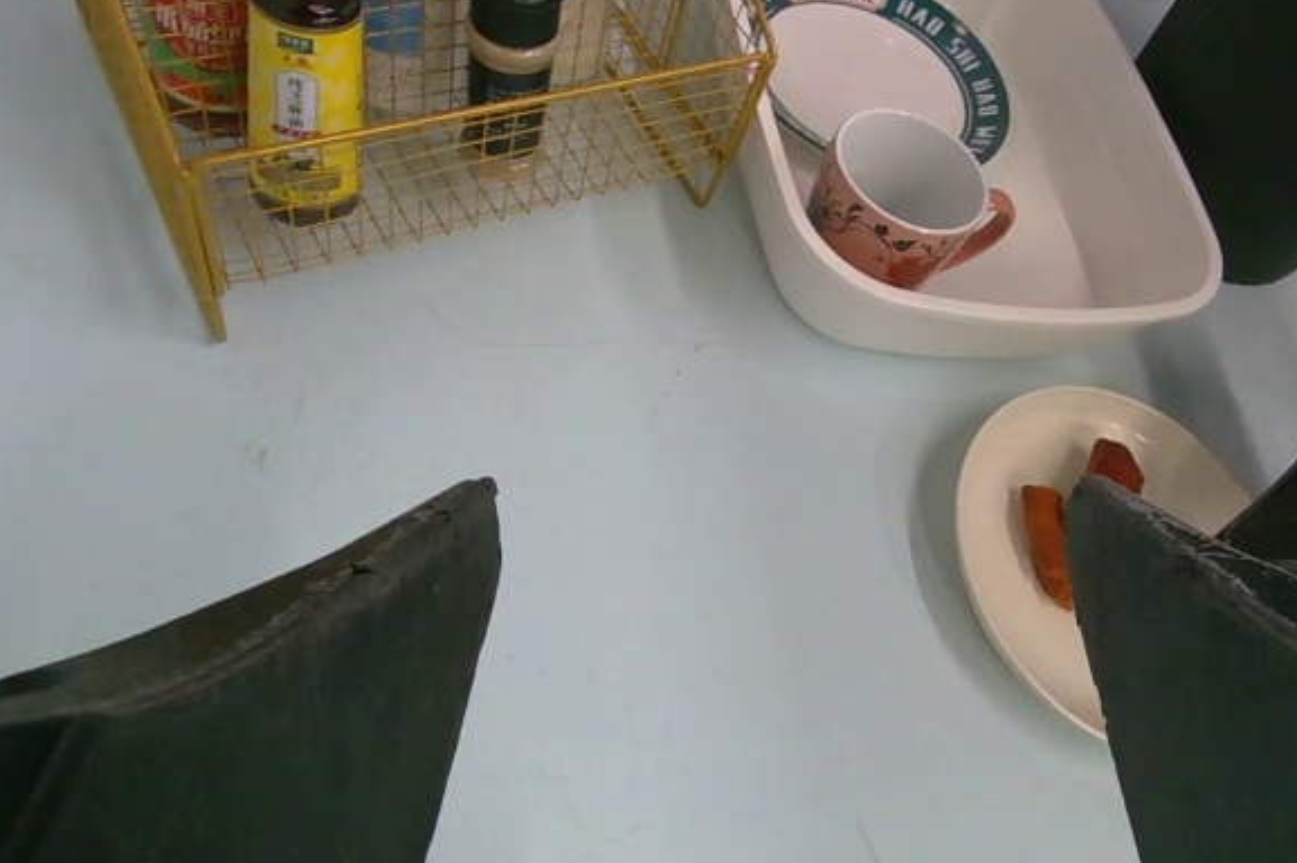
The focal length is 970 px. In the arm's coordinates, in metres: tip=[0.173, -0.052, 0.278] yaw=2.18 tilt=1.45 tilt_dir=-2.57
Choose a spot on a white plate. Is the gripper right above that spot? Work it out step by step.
White plate: at (1032, 446)
Going straight down, the gripper lands at: (562, 801)
Error right in the picture ≈ 0.234 m
Error up in the picture ≈ 0.196 m
Picture right, in the arm's axes = (cos(yaw), sin(yaw)) = (cos(2.18), sin(2.18)) = (-0.572, 0.820)
Picture up, in the arm's axes = (-sin(yaw), cos(yaw)) = (-0.820, -0.572)
Move = error right × picture right + error up × picture up = 0.234 × (-0.572, 0.820) + 0.196 × (-0.820, -0.572) = (-0.295, 0.080) m
Target = tip + move = (0.173, -0.052) + (-0.295, 0.080) = (-0.122, 0.028) m
Distance to move = √((-0.295)² + 0.080²) = 0.306 m
Lined up (within 0.02 m)? 0.306 ≥ 0.02, so no
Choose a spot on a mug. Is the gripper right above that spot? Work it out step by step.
Mug: at (933, 210)
Going straight down, the gripper lands at: (562, 801)
Error right in the picture ≈ 0.142 m
Error up in the picture ≈ 0.274 m
Picture right, in the arm's axes = (cos(yaw), sin(yaw)) = (cos(2.18), sin(2.18)) = (-0.572, 0.820)
Picture up, in the arm's axes = (-sin(yaw), cos(yaw)) = (-0.820, -0.572)
Move = error right × picture right + error up × picture up = 0.142 × (-0.572, 0.820) + 0.274 × (-0.820, -0.572) = (-0.306, -0.040) m
Target = tip + move = (0.173, -0.052) + (-0.306, -0.040) = (-0.133, -0.092) m
Distance to move = √((-0.306)² + (-0.040)²) = 0.309 m
Lined up (within 0.02 m)? 0.309 ≥ 0.02, so no
